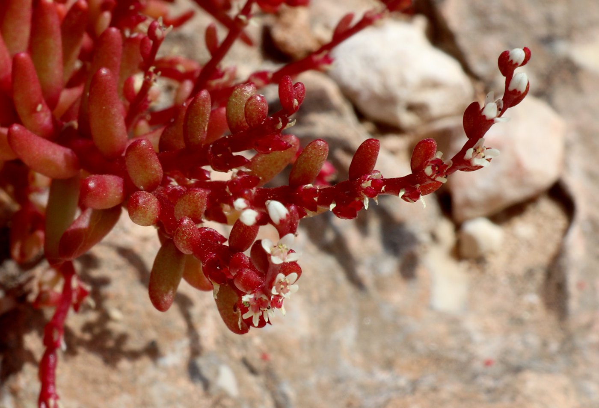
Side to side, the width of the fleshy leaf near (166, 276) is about 0.2 in.
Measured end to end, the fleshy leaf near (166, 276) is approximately 0.4 in.
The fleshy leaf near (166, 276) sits 5.0 in from the camera.
